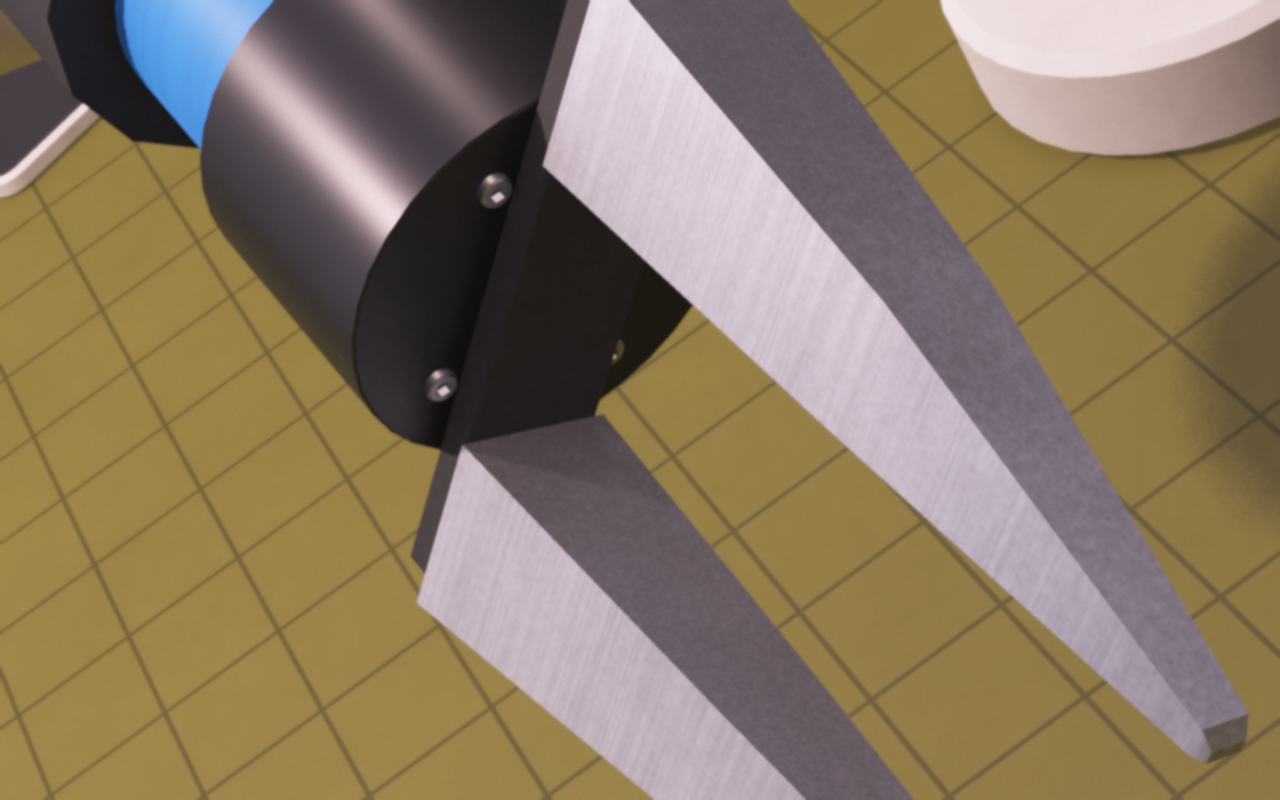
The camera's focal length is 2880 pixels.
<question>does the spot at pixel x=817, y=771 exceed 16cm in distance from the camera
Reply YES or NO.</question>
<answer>YES</answer>
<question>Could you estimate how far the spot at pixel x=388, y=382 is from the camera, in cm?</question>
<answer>40.7cm</answer>
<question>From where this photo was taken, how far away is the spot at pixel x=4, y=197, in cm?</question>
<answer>95.9cm</answer>
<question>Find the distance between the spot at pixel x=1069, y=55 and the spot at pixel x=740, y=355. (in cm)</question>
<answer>11.3cm</answer>
